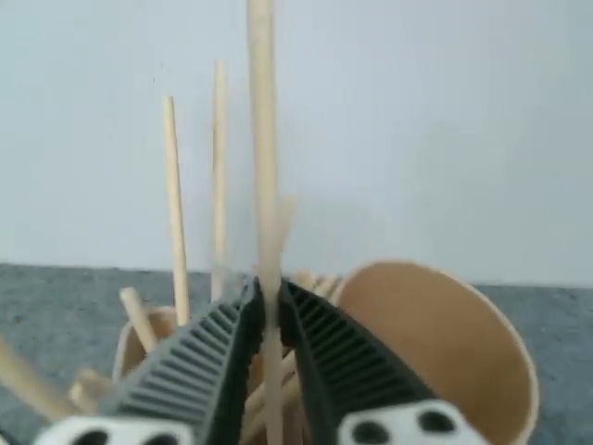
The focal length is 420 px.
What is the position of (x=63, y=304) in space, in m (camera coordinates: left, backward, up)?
(0.184, -0.334, -0.063)

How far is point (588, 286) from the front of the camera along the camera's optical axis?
548mm

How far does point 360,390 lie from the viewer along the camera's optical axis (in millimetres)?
86

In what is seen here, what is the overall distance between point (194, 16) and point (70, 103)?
0.329ft

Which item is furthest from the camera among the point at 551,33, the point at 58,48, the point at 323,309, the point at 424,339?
the point at 551,33

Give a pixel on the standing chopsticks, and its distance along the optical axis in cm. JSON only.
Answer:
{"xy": [173, 214], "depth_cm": 19.4}

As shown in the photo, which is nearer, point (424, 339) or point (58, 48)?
point (424, 339)

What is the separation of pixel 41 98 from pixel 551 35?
1.154ft

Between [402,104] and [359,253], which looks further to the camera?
[359,253]

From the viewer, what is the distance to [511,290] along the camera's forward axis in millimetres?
504

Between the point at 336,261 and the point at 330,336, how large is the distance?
1.074 ft

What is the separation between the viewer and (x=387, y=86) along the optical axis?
305mm

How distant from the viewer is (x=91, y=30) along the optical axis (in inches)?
9.76

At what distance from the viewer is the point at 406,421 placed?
0.239 ft

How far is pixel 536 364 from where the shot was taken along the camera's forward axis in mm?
428

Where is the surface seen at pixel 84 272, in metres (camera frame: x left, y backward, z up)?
(0.180, -0.361, -0.040)

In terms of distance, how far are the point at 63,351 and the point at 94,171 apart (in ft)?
0.44

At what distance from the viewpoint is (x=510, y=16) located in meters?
0.28
